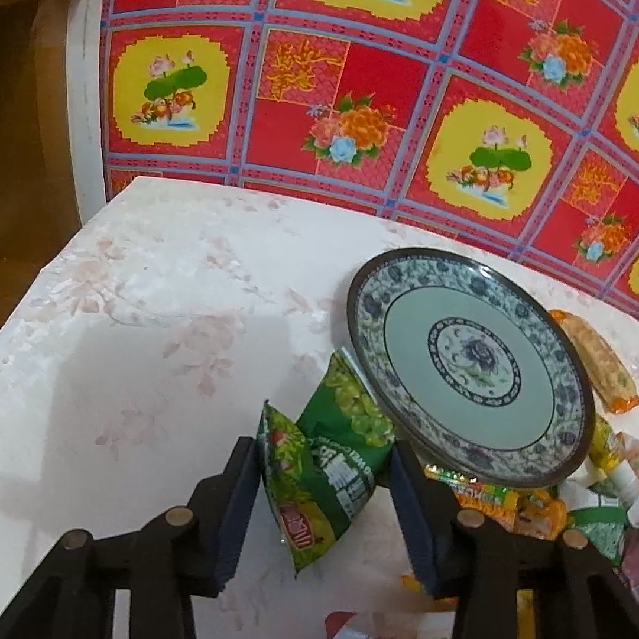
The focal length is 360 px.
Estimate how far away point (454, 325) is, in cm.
22.1
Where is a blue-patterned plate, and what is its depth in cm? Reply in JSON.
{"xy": [469, 363], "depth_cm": 20.2}
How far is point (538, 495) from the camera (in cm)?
14.1
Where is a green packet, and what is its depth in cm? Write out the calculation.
Pixel: (324, 461)
Endpoints: (268, 496), (383, 415)
Size in pixels = √((383 - 268)² + (496 - 415)²) = 141 px
Physical size ≈ 4.7 cm
Distance from the camera = focal length × physical size / size in pixels = 360 × 4.7 / 141 = 12.0 cm
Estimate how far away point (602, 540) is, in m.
0.119
